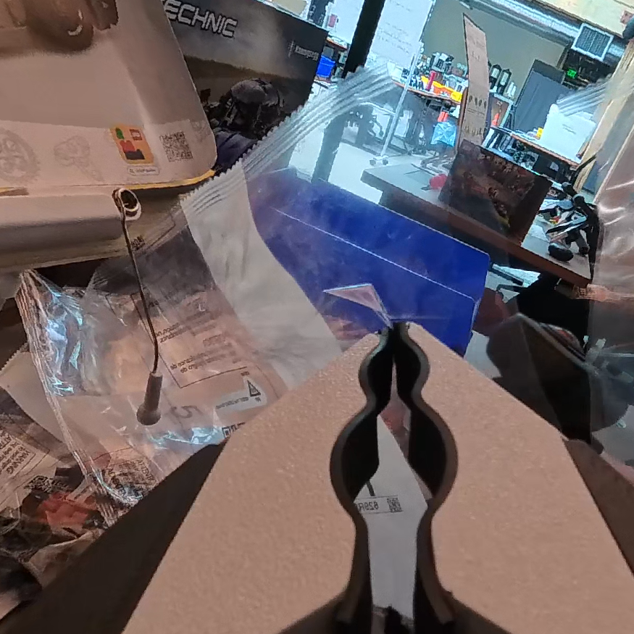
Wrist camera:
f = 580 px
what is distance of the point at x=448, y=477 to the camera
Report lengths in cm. 8.6 cm or so.
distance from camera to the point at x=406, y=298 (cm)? Its depth is about 20.7 cm.
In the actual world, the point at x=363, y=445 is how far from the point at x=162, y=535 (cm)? Estimated: 3.7 cm.
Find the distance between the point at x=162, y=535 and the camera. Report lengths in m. Close to 0.079 m.
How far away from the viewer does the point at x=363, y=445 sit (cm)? It's about 10.0 cm away.
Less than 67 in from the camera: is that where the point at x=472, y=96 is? nope
